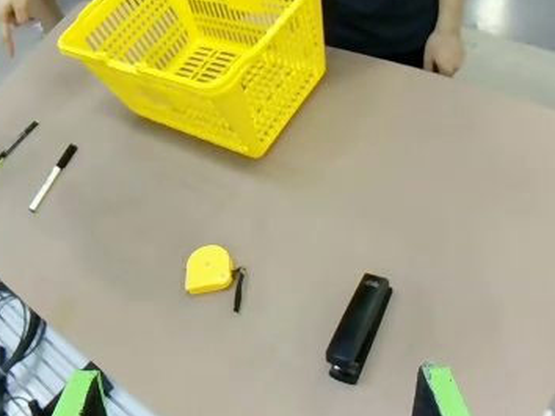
Query: Tell me how far into the scene the basket located at x=199, y=44 sits, measured from the camera.
a) 2.002 metres
b) 0.972 metres
Result: b
Query: Tell me how far into the scene the spot at pixel x=478, y=168 sits, measured from the camera.
a) 0.346 metres
b) 0.693 metres
Result: b
Query: Tell me how far into the scene the spot at pixel x=157, y=328 sits, measured from the camera.
a) 3.256 metres
b) 0.701 metres
c) 1.510 metres
Result: b
Query: Tell me how far into the scene the spot at pixel x=279, y=366 sits, measured from the camera.
a) 0.630 metres
b) 1.240 metres
Result: a
Query: Tell me how far into the scene the spot at pixel x=104, y=352 sits, measured from the camera.
a) 0.364 metres
b) 0.189 metres
c) 0.703 metres
d) 1.359 metres
Result: c
Query: Tell me how far into the scene the spot at pixel x=439, y=41 sits, measured from the camera.
a) 0.454 metres
b) 0.654 metres
c) 0.943 metres
d) 0.315 metres
Result: c
Query: Say the depth of the spot at pixel x=116, y=146.
a) 1.410 metres
b) 0.907 metres
c) 0.584 metres
Result: b
Query: How far away does the spot at pixel x=190, y=206 sit from the point where this was shot?
a) 0.557 metres
b) 0.390 metres
c) 1.134 metres
d) 0.794 metres
Result: d
